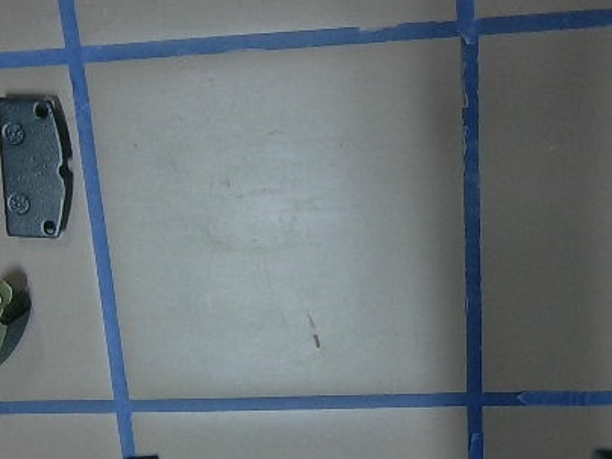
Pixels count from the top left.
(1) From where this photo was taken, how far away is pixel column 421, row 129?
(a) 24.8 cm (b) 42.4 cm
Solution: b
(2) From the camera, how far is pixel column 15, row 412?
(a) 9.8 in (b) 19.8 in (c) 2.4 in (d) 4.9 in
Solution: b
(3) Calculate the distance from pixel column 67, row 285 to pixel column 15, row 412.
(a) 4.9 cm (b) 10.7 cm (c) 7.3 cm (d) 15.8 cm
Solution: b
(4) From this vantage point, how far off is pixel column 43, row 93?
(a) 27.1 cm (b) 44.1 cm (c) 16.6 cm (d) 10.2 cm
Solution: b
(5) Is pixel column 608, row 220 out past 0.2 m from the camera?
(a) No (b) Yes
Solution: b
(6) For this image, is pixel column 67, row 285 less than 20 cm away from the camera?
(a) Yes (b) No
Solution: b
